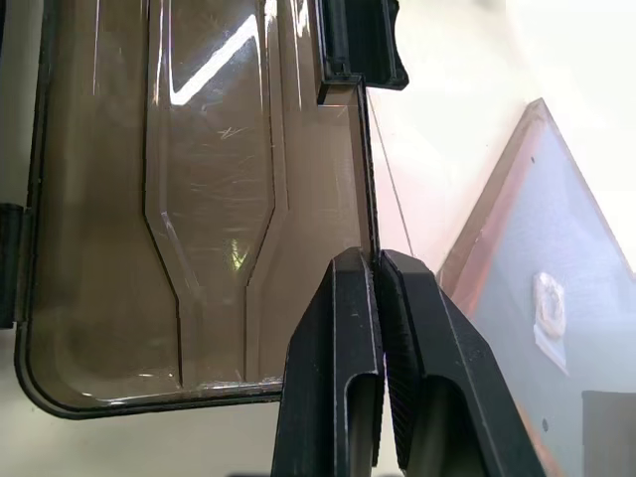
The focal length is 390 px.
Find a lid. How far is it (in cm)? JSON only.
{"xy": [197, 196], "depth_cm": 10.7}
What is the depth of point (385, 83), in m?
0.108
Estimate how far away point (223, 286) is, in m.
0.103
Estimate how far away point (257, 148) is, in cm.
11.6
